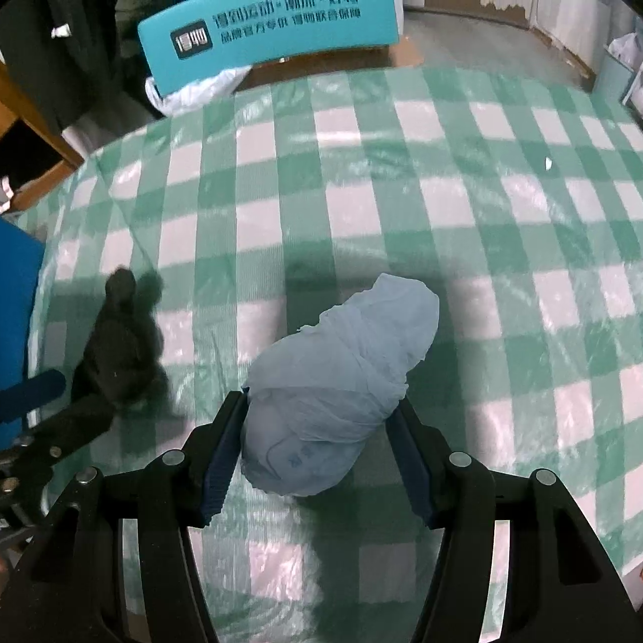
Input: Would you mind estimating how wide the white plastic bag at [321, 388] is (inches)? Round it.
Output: 2 in
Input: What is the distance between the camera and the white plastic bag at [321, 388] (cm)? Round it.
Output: 9 cm
